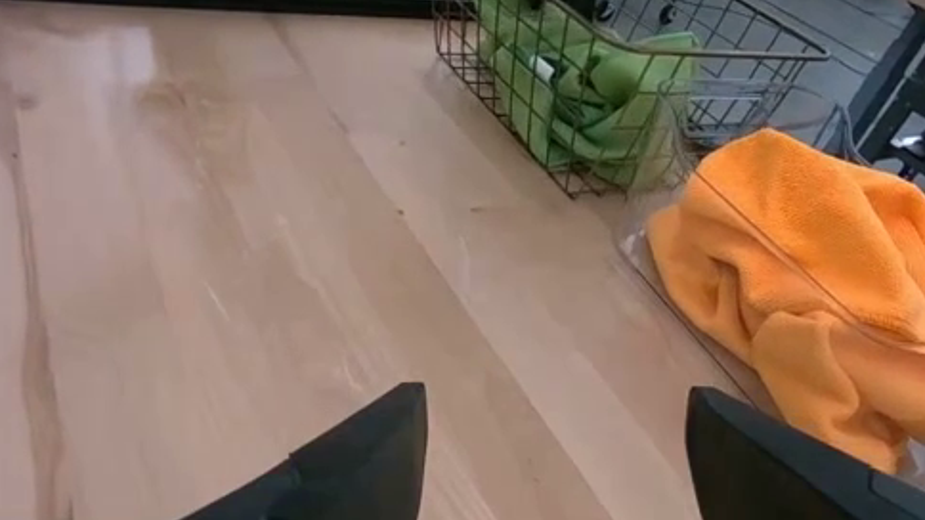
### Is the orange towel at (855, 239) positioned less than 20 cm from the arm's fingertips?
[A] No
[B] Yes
A

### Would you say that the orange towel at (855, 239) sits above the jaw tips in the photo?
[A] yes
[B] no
A

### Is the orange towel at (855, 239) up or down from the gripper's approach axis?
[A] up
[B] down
B

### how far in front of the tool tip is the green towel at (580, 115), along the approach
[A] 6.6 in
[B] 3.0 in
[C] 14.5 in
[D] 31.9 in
C

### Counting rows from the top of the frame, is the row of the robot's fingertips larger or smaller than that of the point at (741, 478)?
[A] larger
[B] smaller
B

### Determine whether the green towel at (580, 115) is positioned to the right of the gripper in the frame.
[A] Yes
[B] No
A

